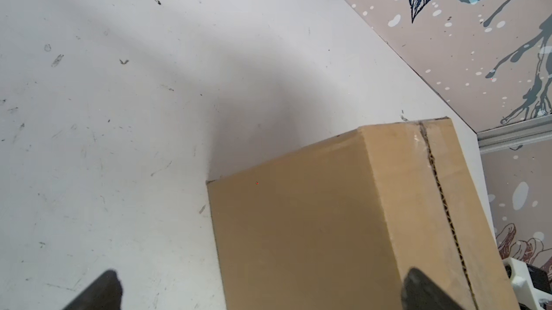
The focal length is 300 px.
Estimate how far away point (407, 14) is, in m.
0.588
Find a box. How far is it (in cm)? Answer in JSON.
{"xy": [359, 208], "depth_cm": 14.6}
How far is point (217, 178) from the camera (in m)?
0.275
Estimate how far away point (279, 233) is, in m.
0.193
